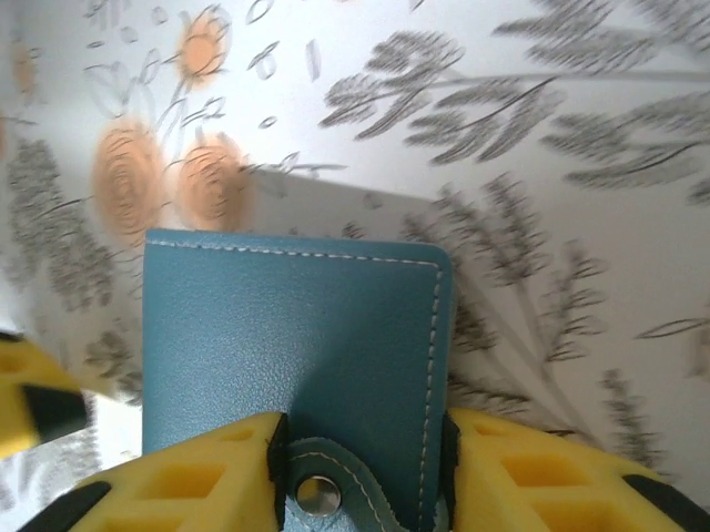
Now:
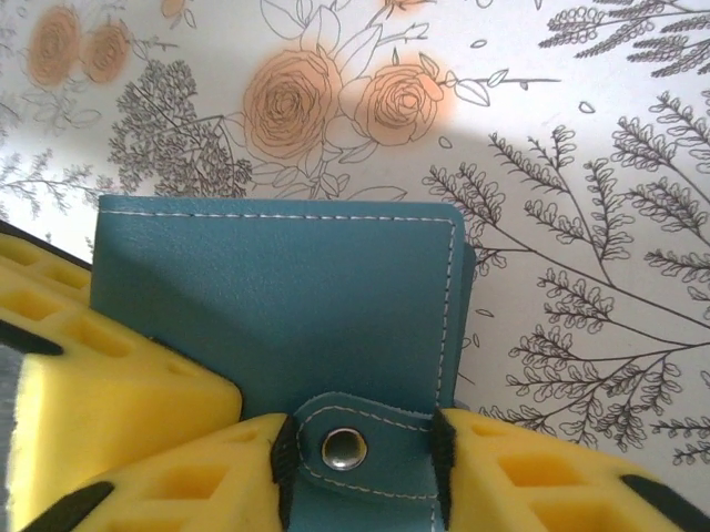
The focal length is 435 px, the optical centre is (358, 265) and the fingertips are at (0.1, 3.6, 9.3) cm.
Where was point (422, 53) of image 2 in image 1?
[223, 133]
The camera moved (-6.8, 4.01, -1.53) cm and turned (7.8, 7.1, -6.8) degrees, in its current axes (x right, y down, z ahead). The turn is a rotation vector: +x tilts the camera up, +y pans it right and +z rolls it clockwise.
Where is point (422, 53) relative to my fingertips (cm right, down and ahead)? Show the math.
Match in image 1: (223, 133)
Lens distortion: small
Corrected for the turn = (223, 133) rotated by (-7.8, -7.1, 6.8) degrees = (181, 173)
Parallax in x = 181 - 422 = -241 px
Pixels from centre = 181 - 358 = -177 px
Depth = (focal length * move right - pixels from centre * move ahead) / parallax = (435 * (-6.8) - (-177) * (-1.53)) / (-241) = (-2958 - 270.81) / (-241) = -3228.81 / (-241) = 13.4 cm
Right of the camera = (x - centre x) * depth / focal length = (422 - 358) * 13.4 / 435 = 2.0 cm
Down from the camera = (y - centre y) * depth / focal length = (53 - 265) * 13.4 / 435 = -6.5 cm
Offset = (right, down, depth) - fingertips = (2.0, -6.5, 13.4) - (0.1, 3.6, 9.3) = (1.9, -10.1, 4.1) cm
Would the fingertips close on that exact spot? no
